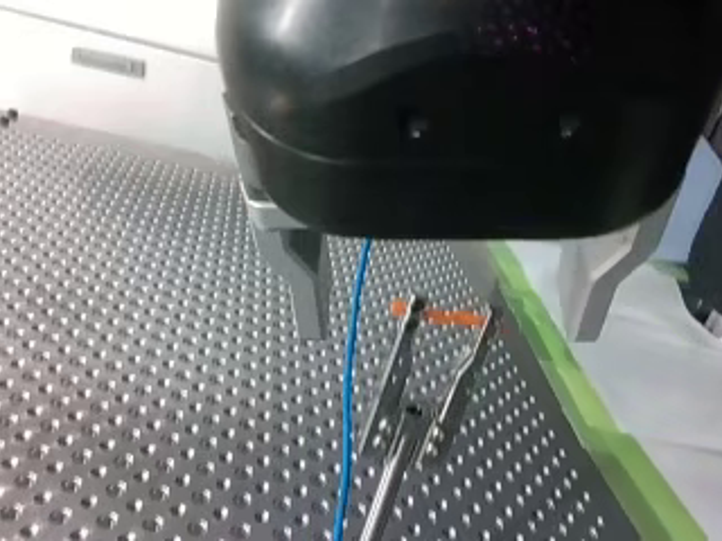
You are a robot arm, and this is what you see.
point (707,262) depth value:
87.8 cm.
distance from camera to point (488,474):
41.3 cm.
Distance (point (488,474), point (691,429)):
22.2 cm.
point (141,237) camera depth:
58.8 cm.
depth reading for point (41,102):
124.2 cm.
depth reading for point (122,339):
44.7 cm.
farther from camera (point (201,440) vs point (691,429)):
Point (691,429).
